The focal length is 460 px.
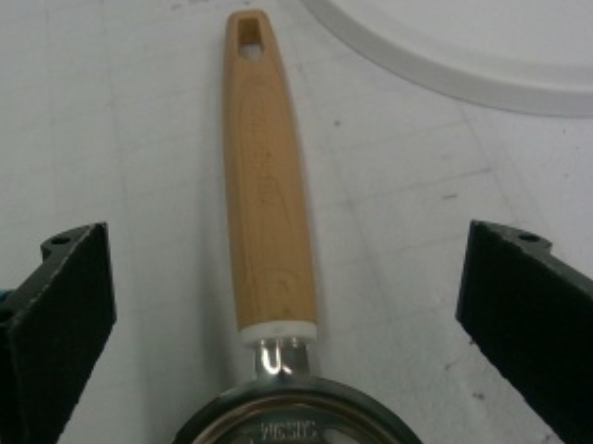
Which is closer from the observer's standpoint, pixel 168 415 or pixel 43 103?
pixel 168 415

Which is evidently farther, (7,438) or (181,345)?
(181,345)

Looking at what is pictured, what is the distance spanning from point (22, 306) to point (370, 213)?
0.108m

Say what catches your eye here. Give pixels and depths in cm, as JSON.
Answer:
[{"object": "ladle", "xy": [268, 177], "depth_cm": 13.2}]

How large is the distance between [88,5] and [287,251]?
0.472ft

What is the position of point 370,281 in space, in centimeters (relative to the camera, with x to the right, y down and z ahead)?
(2.1, 1.8, 14.0)

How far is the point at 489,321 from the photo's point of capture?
9.4 centimetres

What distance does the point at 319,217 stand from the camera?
5.82 inches

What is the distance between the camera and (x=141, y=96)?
0.166 metres

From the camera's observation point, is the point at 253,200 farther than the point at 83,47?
No

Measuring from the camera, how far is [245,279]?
12.2 centimetres

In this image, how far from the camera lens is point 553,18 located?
0.168 metres

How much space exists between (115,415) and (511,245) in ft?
0.346

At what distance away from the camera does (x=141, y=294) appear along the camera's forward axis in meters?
0.135

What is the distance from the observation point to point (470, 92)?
0.165m

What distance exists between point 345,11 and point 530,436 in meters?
0.144

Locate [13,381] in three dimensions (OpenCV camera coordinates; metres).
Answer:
(-0.038, 0.022, 0.057)

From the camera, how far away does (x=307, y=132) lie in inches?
6.33
